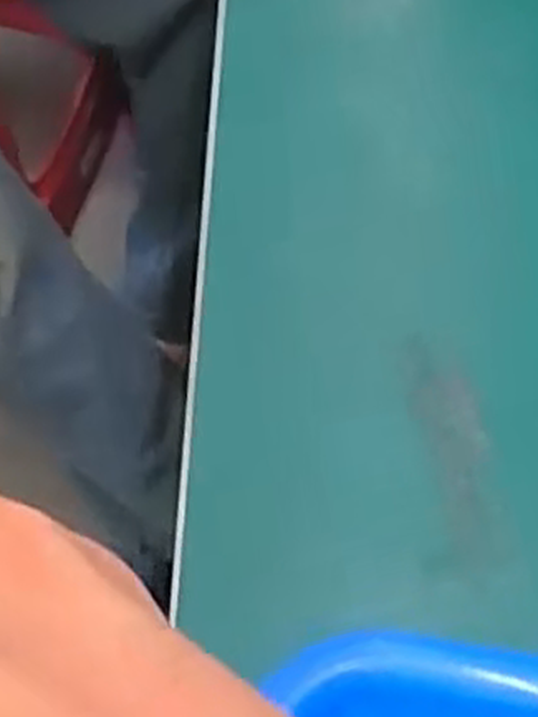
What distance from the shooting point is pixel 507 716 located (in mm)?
239

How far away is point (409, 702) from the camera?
0.24 metres

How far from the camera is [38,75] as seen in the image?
4.453 ft

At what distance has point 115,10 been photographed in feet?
2.87
